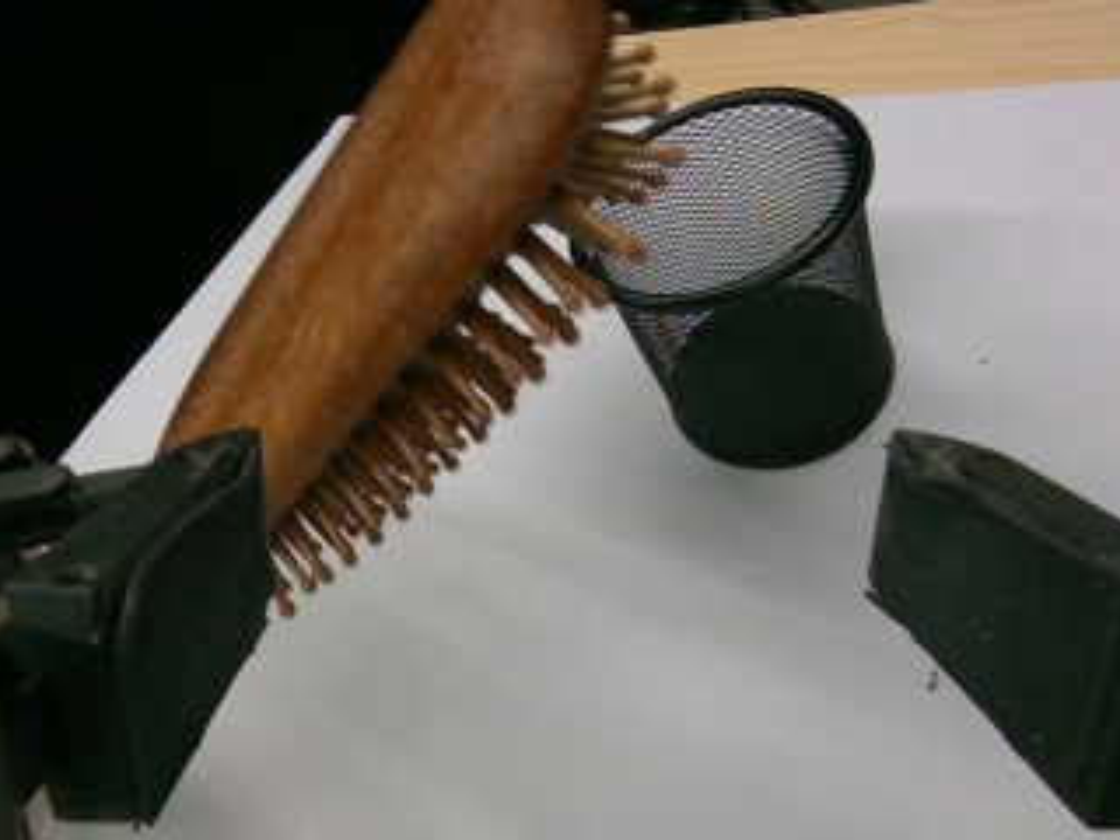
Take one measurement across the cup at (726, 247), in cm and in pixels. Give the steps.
Real span ≈ 12.6 cm
Edge pixels: (711, 100), (749, 465)
Span in pixels = sqrt((749 - 711)^2 + (465 - 100)^2) = 367 px
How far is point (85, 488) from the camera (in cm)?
19.4
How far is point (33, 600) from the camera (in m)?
0.060
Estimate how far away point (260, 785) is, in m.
0.304
